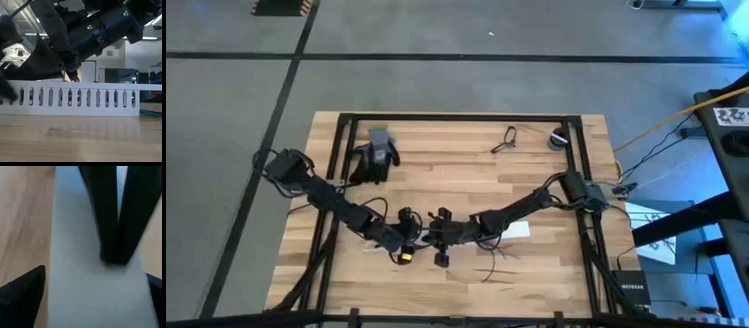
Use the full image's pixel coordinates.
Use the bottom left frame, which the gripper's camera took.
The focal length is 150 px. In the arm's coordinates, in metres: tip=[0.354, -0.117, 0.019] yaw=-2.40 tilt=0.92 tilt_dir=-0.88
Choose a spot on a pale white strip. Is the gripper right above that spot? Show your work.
Pale white strip: at (94, 287)
Spot straight below the gripper: (78, 284)
Gap right in the image ≈ 0.001 m
Gap up in the image ≈ -0.020 m
Image right, in the arm's axes = (cos(yaw), sin(yaw)) = (cos(-2.40), sin(-2.40)) = (-0.737, -0.675)
Image up, in the arm's axes = (-sin(yaw), cos(yaw)) = (0.675, -0.737)
Move = gap right × image right + gap up × image up = 0.001 × (-0.737, -0.675) + (-0.020) × (0.675, -0.737) = (-0.014, 0.014) m
New position = tip + move = (0.354, -0.117) + (-0.014, 0.014) = (0.340, -0.103) m
Length of the move = √((-0.014)² + 0.014²) = 0.01980 m
Lined up (within 0.02 m)? 0.01980 < 0.02, so yes
